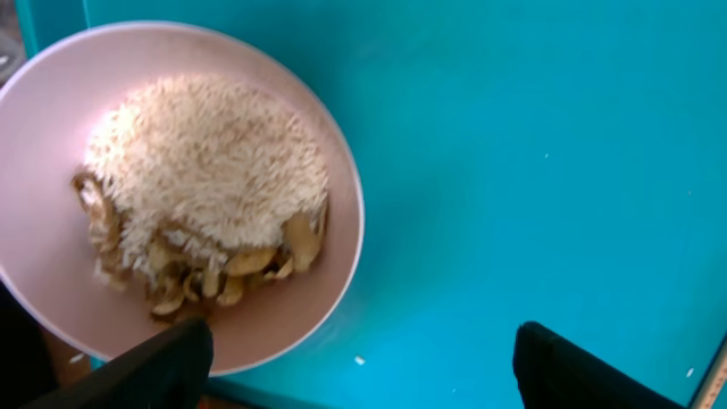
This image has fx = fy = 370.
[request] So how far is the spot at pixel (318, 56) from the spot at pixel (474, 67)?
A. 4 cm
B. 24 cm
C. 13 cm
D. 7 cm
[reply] D
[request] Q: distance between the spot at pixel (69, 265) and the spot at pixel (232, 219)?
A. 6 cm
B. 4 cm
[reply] A
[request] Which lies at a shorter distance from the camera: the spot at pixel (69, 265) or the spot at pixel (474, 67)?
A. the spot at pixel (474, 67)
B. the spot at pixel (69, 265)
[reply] B
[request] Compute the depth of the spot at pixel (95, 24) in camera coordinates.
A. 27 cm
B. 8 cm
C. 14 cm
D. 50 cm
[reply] C
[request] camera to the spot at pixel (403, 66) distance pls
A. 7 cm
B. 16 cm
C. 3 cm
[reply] B
